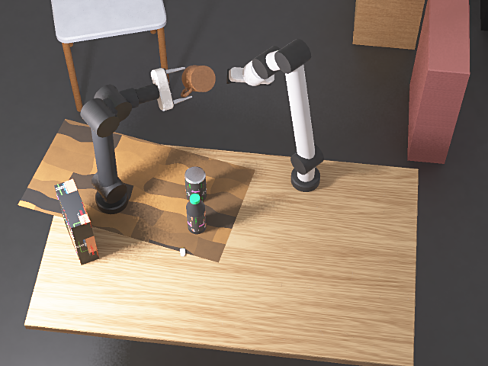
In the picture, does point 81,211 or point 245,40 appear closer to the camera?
point 81,211

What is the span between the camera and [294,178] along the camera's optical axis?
126.22 inches

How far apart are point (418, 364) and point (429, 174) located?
85.2cm

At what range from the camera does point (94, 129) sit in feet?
9.24

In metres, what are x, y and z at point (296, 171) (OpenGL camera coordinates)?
(0.168, 0.038, -3.158)

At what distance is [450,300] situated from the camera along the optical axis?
3748 millimetres

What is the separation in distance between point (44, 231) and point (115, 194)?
92.1 cm

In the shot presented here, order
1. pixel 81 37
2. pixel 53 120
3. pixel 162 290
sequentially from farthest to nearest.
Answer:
1. pixel 53 120
2. pixel 81 37
3. pixel 162 290

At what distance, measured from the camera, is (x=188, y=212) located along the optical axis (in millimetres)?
3039

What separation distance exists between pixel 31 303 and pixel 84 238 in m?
0.26

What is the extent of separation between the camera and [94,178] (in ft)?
10.19

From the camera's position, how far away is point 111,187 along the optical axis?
3071 mm

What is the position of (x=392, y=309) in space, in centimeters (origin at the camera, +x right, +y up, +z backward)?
(44.5, -38.1, -297.8)

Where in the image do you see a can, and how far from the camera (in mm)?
[195, 182], 3094 mm

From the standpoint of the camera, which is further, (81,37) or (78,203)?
(81,37)

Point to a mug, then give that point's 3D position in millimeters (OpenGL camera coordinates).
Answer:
(197,79), at (-139, 311, -2987)

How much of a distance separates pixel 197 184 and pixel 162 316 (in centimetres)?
42.9

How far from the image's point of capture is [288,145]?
4.16 m

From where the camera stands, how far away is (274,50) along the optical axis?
2.96 metres
